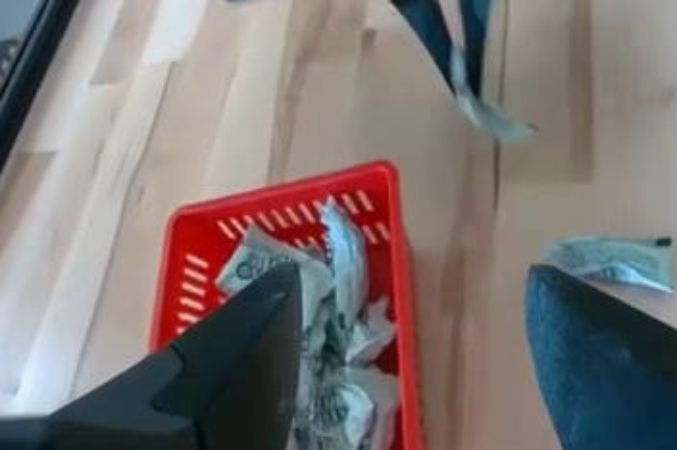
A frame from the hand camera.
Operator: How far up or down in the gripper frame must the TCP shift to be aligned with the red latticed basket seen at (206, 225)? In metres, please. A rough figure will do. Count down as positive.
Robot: 0.06
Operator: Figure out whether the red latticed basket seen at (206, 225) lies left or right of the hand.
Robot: left
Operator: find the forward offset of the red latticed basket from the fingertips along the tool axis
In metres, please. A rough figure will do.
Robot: 0.17
